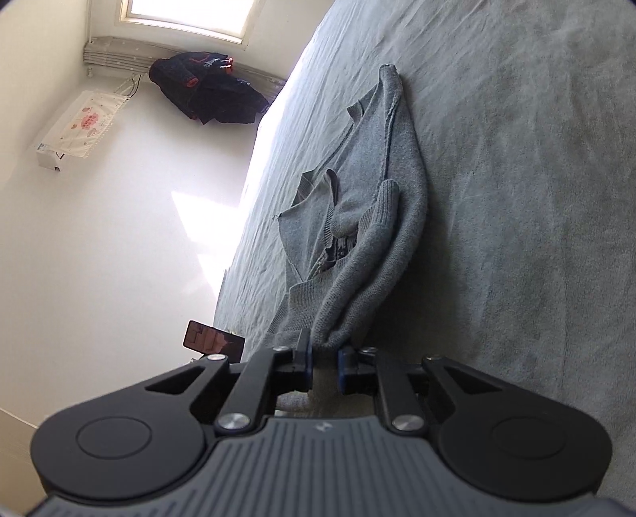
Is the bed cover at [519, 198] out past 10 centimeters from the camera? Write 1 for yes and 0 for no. 1
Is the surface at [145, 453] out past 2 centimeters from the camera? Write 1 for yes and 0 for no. 1
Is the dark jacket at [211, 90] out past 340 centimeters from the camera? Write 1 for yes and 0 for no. 0
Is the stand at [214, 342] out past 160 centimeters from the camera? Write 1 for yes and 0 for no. 0
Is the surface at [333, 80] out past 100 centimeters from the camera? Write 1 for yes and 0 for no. 0
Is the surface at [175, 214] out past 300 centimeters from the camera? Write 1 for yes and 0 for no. 0
